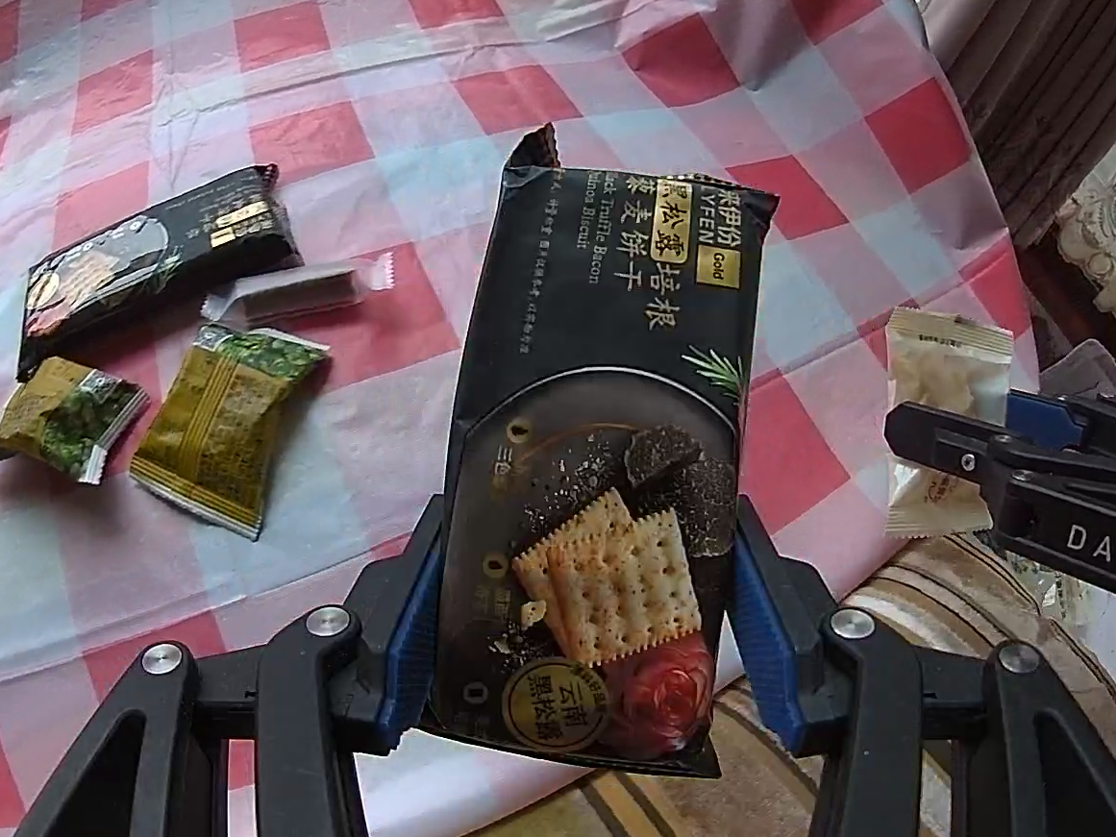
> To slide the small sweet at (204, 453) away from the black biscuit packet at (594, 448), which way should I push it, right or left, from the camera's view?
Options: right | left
left
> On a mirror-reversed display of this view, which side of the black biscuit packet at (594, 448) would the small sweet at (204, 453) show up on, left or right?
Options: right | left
right
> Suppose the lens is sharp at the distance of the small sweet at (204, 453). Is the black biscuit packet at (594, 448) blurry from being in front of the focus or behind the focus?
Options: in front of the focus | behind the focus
in front of the focus
